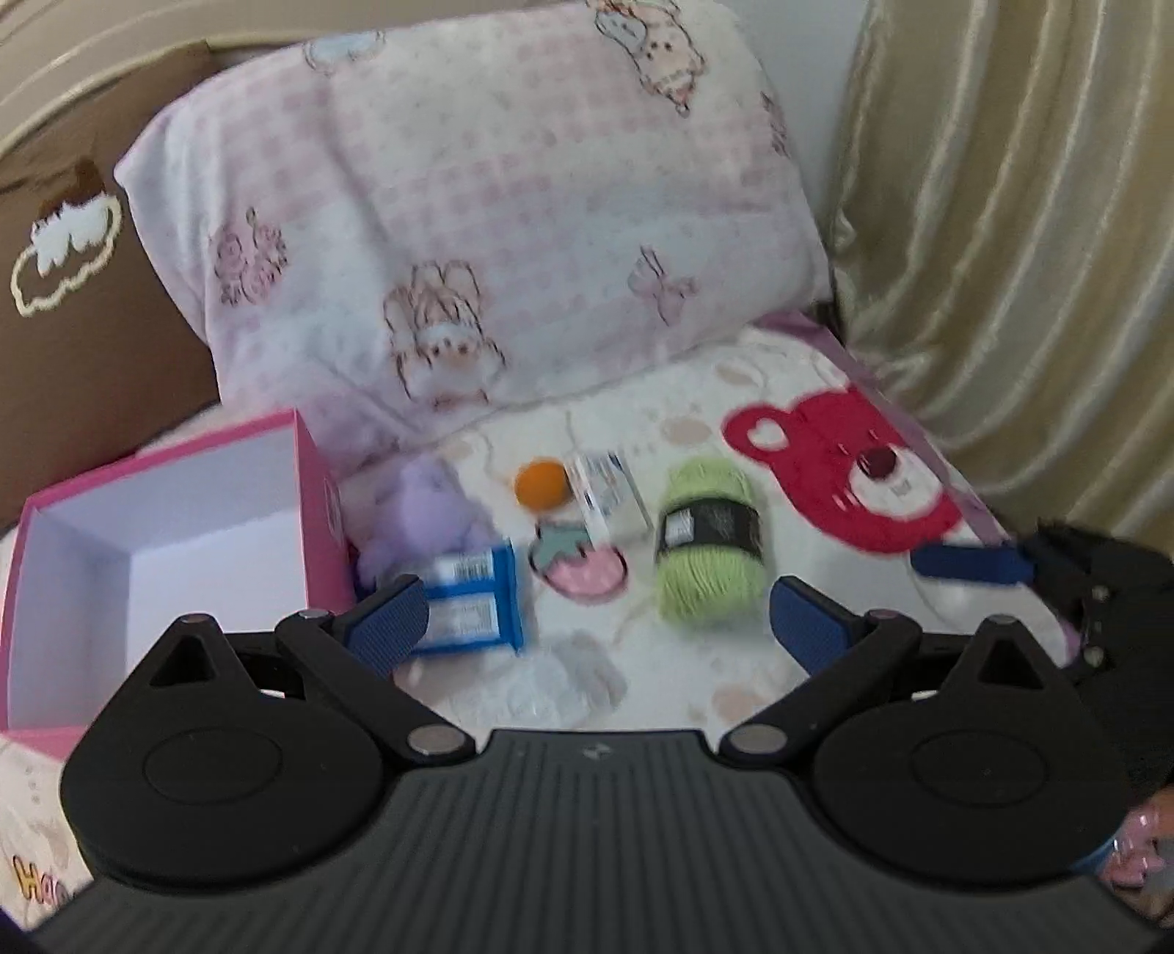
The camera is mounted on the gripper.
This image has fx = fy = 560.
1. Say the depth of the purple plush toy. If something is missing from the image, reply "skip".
16in
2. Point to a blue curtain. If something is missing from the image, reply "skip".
skip
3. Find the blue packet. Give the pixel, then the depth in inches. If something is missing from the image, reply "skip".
column 478, row 609, 14in
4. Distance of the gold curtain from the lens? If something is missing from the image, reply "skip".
20in
